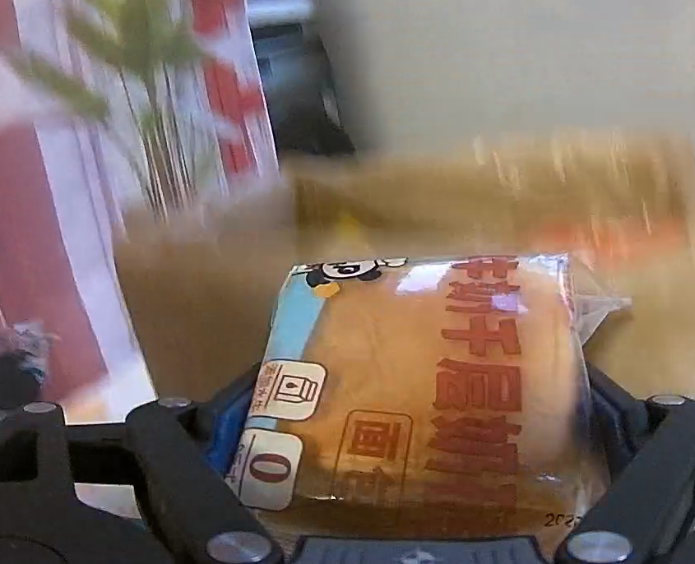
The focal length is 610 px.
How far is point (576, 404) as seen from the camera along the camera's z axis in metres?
0.102

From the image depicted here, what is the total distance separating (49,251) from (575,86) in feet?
3.803

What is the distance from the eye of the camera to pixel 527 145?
0.388m

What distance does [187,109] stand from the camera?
0.805m

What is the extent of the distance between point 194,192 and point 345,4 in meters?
0.903

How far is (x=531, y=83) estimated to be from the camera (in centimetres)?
134.1

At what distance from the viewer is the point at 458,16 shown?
1.361m

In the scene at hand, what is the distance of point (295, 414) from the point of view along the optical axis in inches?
4.36

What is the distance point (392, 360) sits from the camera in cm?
11.4

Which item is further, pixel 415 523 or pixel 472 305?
pixel 472 305

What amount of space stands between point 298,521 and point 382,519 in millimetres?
14

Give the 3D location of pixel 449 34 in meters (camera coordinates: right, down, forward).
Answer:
(0.240, -0.598, 1.387)

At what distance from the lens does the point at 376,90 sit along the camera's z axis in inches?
60.21

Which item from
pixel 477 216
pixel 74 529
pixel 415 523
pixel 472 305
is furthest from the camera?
pixel 477 216

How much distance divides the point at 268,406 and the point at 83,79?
685 millimetres

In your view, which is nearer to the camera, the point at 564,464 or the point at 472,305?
the point at 564,464

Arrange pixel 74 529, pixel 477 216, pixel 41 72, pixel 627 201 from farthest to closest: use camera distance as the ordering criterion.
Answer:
pixel 41 72 > pixel 477 216 > pixel 627 201 > pixel 74 529

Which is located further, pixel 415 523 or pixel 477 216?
pixel 477 216

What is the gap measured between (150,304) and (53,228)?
16.52 inches

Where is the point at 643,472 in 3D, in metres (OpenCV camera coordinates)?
(0.037, 0.025, 0.069)

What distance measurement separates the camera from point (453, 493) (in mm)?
96

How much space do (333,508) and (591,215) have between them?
12.54 inches

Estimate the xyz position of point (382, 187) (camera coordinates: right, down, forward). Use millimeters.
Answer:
(25, -68, 435)
